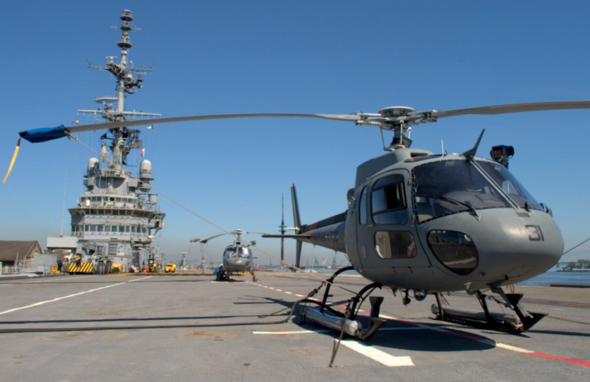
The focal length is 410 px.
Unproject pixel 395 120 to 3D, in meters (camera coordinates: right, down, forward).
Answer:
(2.12, -1.49, 8.55)

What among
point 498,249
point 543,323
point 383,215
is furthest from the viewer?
point 543,323

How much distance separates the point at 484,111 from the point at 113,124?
637 centimetres

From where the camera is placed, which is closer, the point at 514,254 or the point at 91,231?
the point at 514,254

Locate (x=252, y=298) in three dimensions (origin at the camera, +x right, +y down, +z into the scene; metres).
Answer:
(-1.55, 3.89, 14.66)

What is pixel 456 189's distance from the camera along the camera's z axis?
20.0 feet

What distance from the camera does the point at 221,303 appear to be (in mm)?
13133

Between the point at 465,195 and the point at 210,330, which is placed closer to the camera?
the point at 465,195

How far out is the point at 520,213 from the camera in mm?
5664

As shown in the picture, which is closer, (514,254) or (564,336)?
(514,254)

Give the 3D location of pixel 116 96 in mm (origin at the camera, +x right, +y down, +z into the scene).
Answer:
(-22927, -12116, 52000)

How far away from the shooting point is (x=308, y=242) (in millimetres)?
12469

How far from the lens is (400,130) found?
8.73 m

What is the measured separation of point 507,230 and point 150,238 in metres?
51.7

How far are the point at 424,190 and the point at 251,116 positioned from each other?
3418mm

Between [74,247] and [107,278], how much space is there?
18.6m

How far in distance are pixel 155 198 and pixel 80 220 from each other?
938cm

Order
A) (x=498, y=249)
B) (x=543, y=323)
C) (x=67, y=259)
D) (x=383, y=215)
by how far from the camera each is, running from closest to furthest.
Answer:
(x=498, y=249)
(x=383, y=215)
(x=543, y=323)
(x=67, y=259)

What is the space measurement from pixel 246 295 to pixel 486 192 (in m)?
11.5

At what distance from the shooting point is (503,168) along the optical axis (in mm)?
6734

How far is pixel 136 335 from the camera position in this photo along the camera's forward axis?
7.39m

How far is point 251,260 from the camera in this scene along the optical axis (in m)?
29.6

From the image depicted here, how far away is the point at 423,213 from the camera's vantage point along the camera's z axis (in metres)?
6.11
